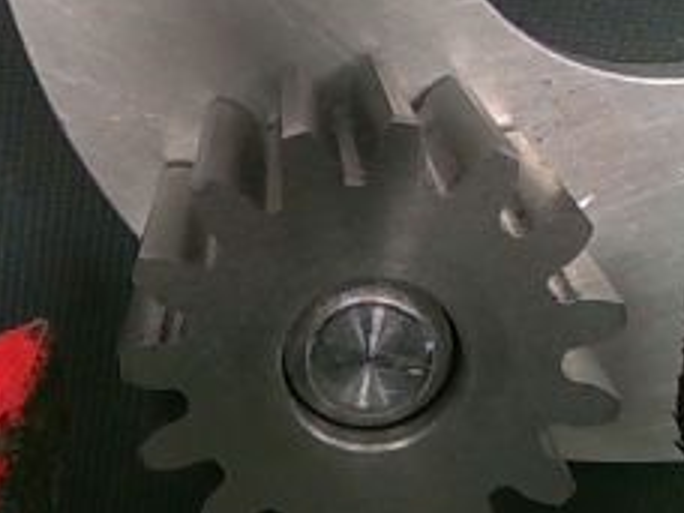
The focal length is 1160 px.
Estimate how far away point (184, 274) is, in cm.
9.3
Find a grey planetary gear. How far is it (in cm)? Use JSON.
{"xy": [367, 349], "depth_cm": 9.4}
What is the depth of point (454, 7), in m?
0.12
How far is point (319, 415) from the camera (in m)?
0.10
